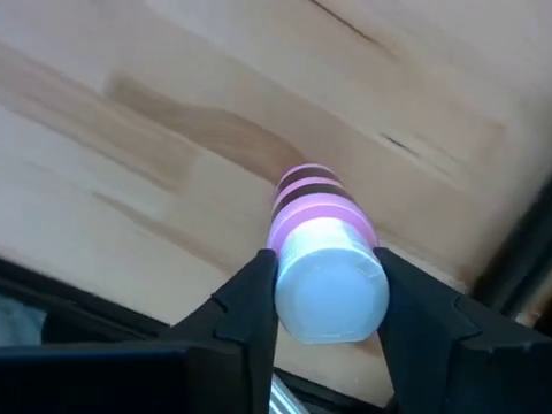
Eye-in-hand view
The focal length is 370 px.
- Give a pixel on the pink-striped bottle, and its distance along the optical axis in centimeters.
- x=316, y=219, 10.2 cm
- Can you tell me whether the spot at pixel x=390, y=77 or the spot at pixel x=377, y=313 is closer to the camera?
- the spot at pixel x=377, y=313
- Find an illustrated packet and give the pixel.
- I don't see the illustrated packet anywhere in the frame.
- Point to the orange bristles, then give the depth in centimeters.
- I can't find the orange bristles in this picture.
